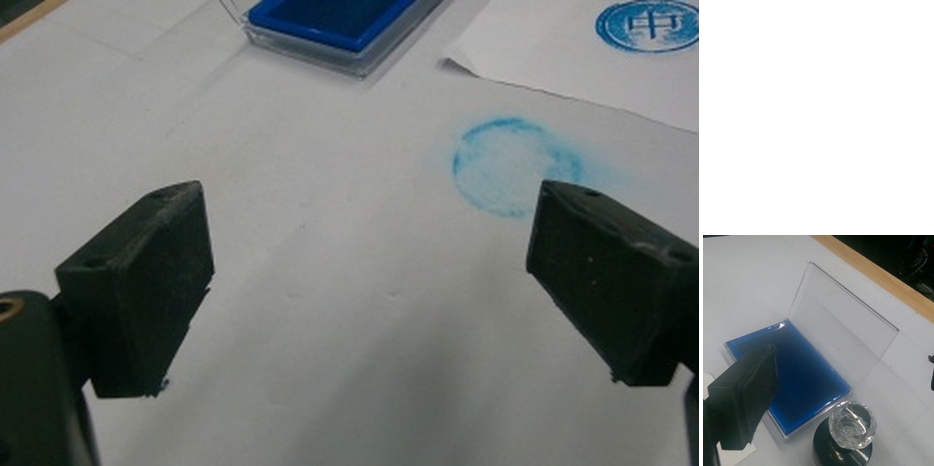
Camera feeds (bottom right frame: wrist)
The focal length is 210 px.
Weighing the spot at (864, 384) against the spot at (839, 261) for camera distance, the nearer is the spot at (864, 384).
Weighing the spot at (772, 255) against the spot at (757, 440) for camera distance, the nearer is the spot at (757, 440).
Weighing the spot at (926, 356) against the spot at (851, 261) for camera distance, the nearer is the spot at (926, 356).
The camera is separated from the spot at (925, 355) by 295 mm.
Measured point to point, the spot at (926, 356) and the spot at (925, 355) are 2 mm apart.
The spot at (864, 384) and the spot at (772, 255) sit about 336 mm from each other.
